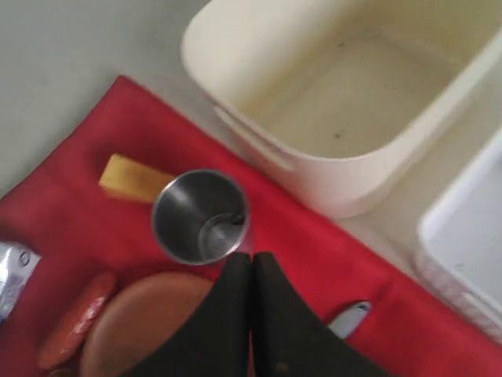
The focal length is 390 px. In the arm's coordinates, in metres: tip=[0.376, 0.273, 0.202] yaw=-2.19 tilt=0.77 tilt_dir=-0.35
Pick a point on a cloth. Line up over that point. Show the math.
Cloth: at (84, 232)
Where the gripper would land: (312, 310)
Offset right in the image ~ -0.226 m
Offset up in the image ~ 0.075 m
Image right, in the arm's axes = (cos(yaw), sin(yaw)) = (cos(-2.19), sin(-2.19)) = (-0.580, -0.814)
Image up, in the arm's axes = (-sin(yaw), cos(yaw)) = (0.814, -0.580)
Move = offset right * image right + offset up * image up = -0.226 * (-0.580, -0.814) + 0.075 * (0.814, -0.580) = (0.192, 0.140) m
New position = tip + move = (0.376, 0.273) + (0.192, 0.140) = (0.568, 0.413) m
Length of the move = sqrt(0.192**2 + 0.140**2) = 0.238 m
Lined up before moving (within 0.02 m)? 0.238 >= 0.02, so no
